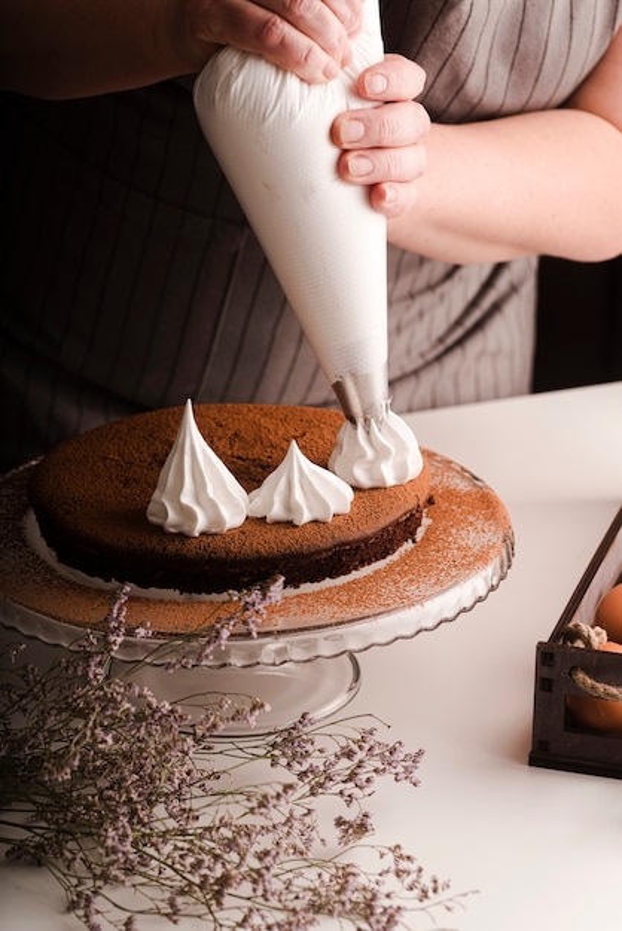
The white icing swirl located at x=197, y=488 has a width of 1.8 inches.
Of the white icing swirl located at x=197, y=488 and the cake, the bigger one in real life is the cake.
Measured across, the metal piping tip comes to 1.1 inches.
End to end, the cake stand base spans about 5.4 inches.
